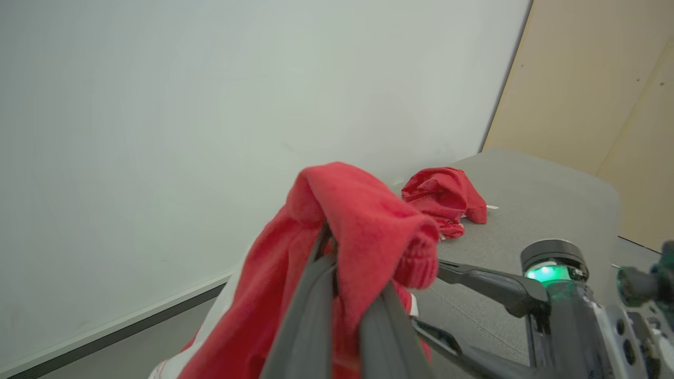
### Which of these is closer to the viewer: the beige panel at (606,106) or the spot at (180,148)?
spot at (180,148)

### Work out how far the spot at (596,83) is from the camera's viewpoint. Report lengths in mm. Number only.
1125

### Measure how far the beige panel at (606,106) and the spot at (494,189) are from each other. Report lengths in mm. Number only.
973

